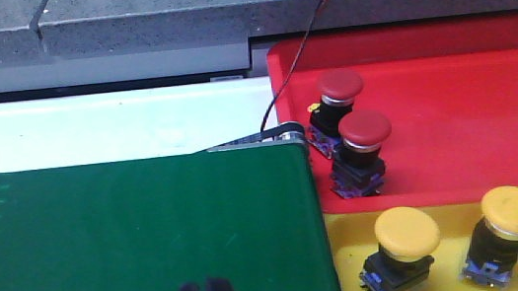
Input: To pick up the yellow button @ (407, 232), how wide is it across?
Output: 1.4 in
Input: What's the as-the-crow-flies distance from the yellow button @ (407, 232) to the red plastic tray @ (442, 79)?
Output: 11.1 in
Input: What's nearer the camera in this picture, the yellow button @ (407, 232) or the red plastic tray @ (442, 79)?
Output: the yellow button
